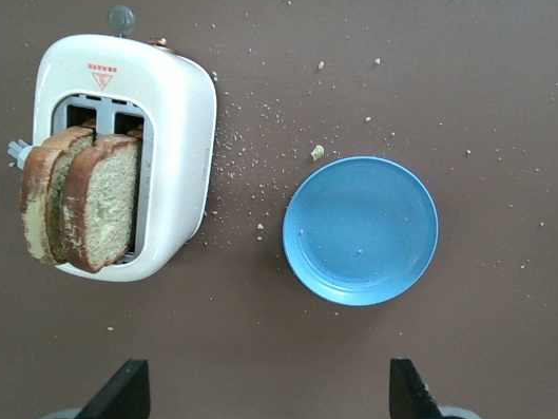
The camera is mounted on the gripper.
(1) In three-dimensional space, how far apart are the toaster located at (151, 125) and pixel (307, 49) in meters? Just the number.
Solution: 0.228
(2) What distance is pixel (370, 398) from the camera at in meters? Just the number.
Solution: 0.596
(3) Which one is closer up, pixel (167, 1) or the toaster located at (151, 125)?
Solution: toaster located at (151, 125)
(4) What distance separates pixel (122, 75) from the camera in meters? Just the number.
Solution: 0.344
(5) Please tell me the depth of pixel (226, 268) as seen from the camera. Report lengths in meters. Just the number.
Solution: 0.554
